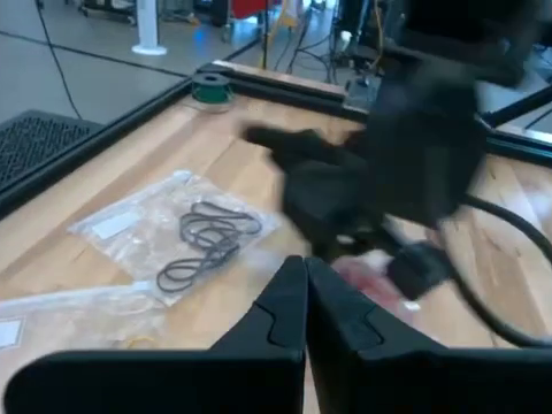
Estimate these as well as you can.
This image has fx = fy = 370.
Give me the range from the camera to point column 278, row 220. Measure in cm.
42.2 cm
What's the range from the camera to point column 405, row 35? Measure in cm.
21.9 cm
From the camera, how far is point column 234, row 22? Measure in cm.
404.6 cm
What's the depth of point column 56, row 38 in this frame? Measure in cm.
332.6 cm
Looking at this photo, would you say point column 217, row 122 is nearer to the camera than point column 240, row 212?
nope
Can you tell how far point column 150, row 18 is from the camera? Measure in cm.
326.1 cm
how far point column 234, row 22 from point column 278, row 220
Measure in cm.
417.6 cm
